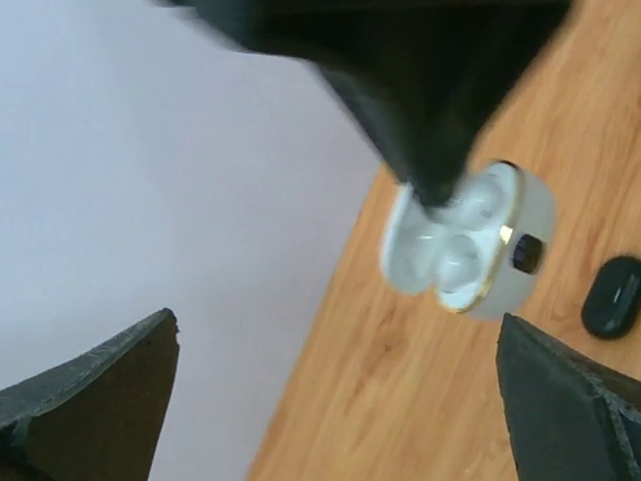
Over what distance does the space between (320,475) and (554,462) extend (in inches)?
21.65

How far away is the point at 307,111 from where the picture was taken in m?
0.687

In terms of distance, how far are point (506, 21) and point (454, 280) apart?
8.1 centimetres

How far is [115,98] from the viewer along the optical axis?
582 millimetres

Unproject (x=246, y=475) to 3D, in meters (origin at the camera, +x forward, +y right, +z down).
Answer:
(0.720, -0.096, 0.304)

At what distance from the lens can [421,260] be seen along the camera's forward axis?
0.194m

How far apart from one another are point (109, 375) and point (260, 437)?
660 millimetres

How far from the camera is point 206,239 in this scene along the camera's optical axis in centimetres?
65.0

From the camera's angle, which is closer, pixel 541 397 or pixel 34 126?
pixel 541 397

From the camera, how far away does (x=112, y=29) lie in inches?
22.50

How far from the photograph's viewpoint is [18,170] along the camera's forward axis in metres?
0.550

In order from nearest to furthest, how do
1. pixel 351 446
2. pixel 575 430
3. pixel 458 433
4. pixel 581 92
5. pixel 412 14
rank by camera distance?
pixel 575 430 < pixel 412 14 < pixel 458 433 < pixel 581 92 < pixel 351 446

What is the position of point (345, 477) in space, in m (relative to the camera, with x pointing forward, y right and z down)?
(0.579, 0.026, 0.249)

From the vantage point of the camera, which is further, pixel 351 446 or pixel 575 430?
pixel 351 446

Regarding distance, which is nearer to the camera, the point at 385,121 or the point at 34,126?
the point at 385,121

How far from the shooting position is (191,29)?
1.993ft

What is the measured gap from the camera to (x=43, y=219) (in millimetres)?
567

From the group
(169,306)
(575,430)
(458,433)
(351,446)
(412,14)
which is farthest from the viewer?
(169,306)

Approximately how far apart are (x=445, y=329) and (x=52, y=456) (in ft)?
1.619

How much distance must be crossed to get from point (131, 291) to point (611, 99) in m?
0.514

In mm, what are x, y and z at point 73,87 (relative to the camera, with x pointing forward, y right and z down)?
(562, -241, -149)

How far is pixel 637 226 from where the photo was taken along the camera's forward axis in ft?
1.411

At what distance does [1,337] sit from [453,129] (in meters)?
0.549
